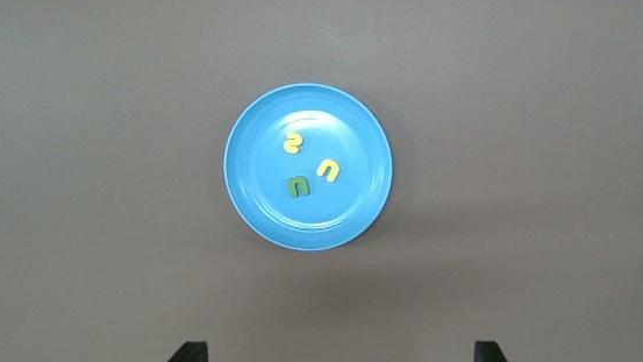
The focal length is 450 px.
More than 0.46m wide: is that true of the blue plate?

Nope

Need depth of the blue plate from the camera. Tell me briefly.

Roughly 0.546m from the viewpoint.

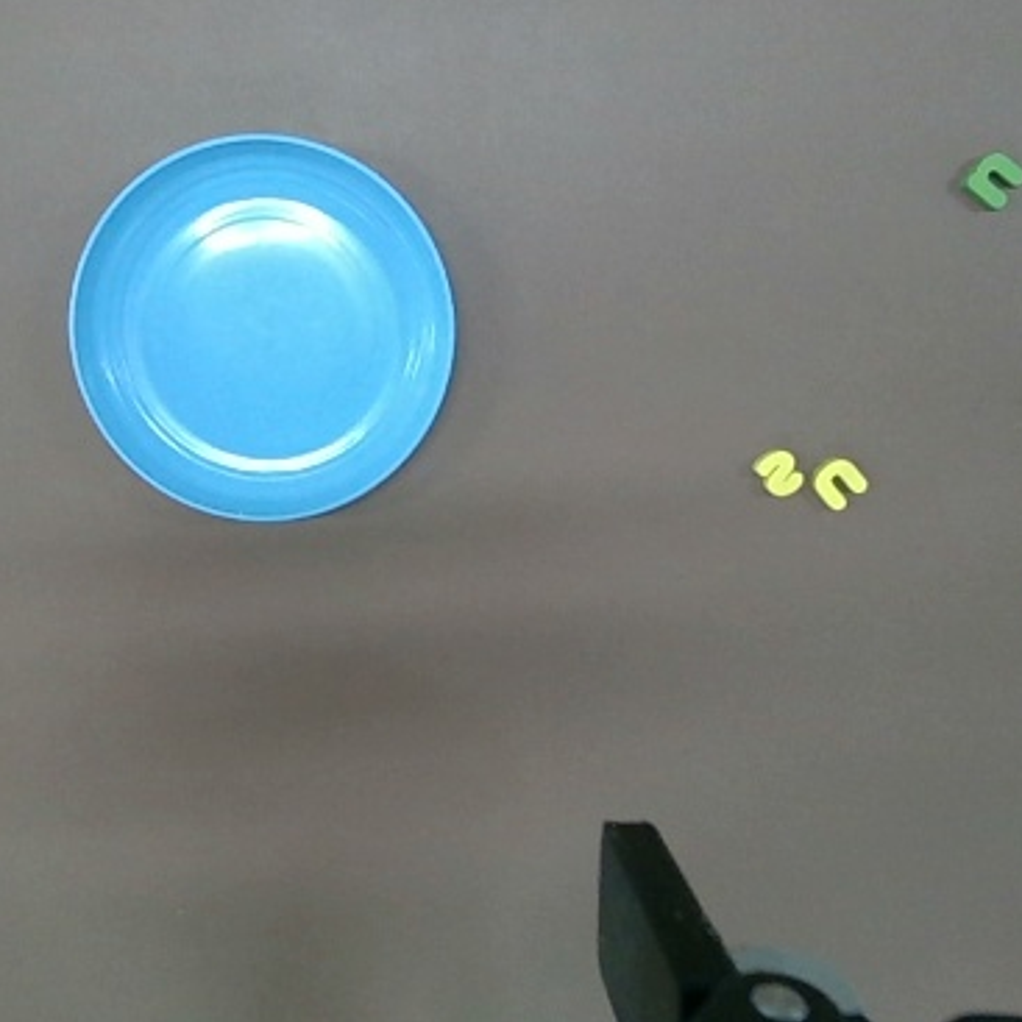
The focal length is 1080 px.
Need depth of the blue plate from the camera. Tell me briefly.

Roughly 0.569m from the viewpoint.

